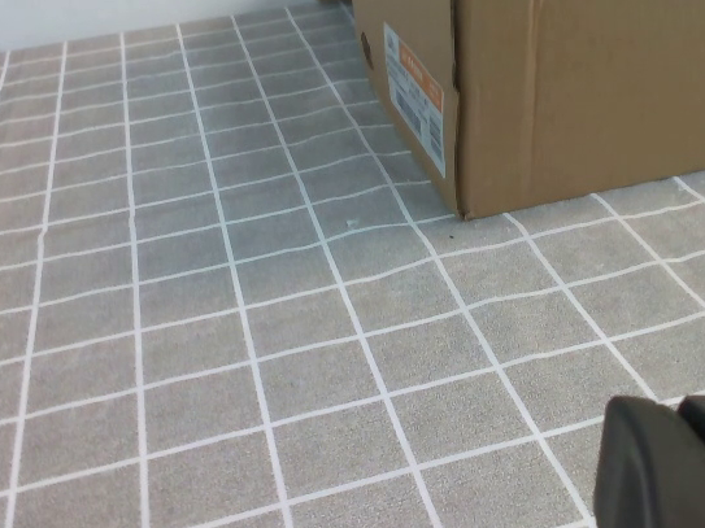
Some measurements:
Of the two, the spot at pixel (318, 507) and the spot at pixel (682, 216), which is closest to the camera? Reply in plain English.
Of the spot at pixel (318, 507) and the spot at pixel (682, 216), the shallower in depth is the spot at pixel (318, 507).
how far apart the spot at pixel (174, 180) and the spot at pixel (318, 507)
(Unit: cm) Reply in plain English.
The 3D distance between the spot at pixel (174, 180) and the spot at pixel (318, 507) comes to 26.2cm.
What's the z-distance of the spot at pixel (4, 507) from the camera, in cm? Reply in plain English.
In camera coordinates, the spot at pixel (4, 507) has a depth of 28.8cm.
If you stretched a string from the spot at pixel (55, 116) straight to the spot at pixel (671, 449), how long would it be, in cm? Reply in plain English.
The distance of the spot at pixel (55, 116) from the spot at pixel (671, 449) is about 55.5cm.
